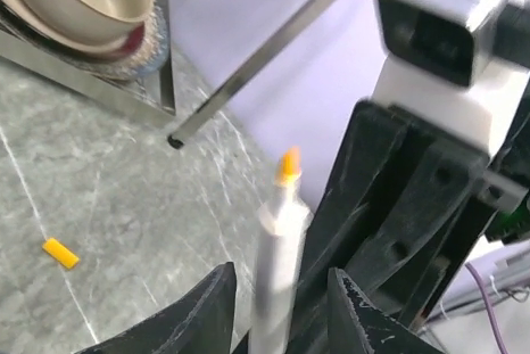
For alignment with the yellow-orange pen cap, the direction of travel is left.
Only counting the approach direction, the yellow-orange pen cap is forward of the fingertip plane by 0.143 metres.
